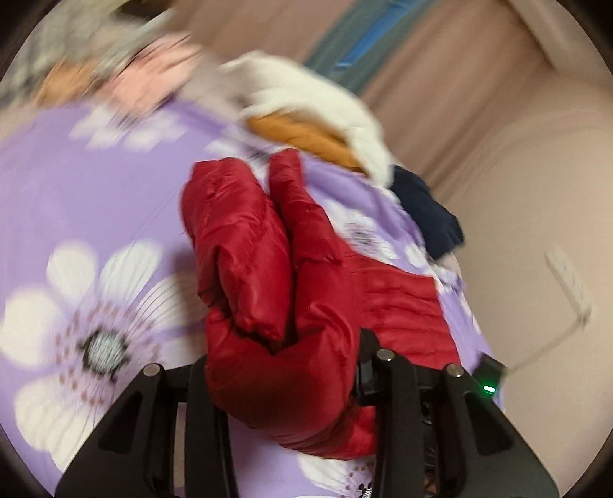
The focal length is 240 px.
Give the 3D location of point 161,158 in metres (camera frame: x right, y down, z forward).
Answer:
(-0.230, -0.148, 0.300)

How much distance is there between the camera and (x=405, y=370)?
0.07 metres

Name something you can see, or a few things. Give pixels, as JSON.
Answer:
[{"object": "bed", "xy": [96, 192]}, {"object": "red puffer jacket", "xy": [276, 291]}]

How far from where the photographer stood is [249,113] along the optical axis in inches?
19.40

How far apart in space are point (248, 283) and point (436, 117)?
5.022ft

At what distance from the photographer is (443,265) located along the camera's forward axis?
0.75 metres

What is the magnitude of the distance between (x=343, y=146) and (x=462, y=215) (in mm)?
1227

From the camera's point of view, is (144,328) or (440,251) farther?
(440,251)

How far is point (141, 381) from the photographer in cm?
5.8

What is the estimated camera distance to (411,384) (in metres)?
0.06

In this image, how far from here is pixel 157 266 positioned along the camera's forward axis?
0.20m

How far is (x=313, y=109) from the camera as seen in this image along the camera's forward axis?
54.2 centimetres

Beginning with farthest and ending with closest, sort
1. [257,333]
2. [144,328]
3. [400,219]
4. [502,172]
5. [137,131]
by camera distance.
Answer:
1. [502,172]
2. [400,219]
3. [137,131]
4. [144,328]
5. [257,333]

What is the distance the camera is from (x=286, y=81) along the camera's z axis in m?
0.50

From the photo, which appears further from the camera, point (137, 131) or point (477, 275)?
point (477, 275)

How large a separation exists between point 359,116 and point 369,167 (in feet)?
0.57

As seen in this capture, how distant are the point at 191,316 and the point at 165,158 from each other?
268 millimetres

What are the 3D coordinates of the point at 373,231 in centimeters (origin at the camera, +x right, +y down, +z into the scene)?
(18.5, -5.6, 64.2)
